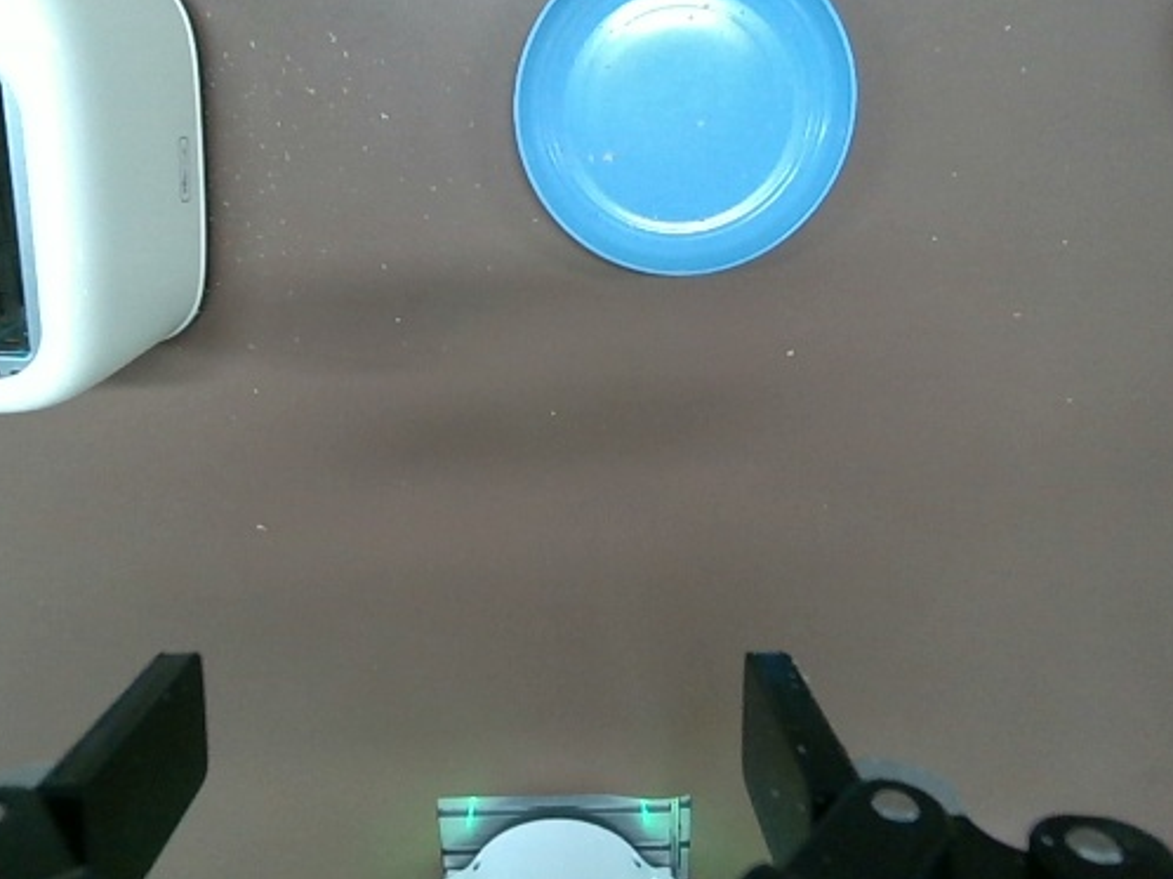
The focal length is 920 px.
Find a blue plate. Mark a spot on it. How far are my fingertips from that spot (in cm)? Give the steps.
Where the fingertips would meet: at (478, 670), depth ≈ 16.4 cm
Blue plate: at (686, 78), depth ≈ 54.3 cm
Forward = object depth - fingertip depth = 54.3 - 16.4 = 37.9 cm
Right of the fingertips ≈ 10.0 cm
Down from the fingertips ≈ -20.9 cm
Total distance = √(forward² + right² + down²) = √(37.9² + 10.0² + (-20.9)²) = 44.4 cm
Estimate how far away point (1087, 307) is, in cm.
58.7
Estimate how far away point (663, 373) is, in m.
0.603
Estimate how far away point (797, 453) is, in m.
0.618
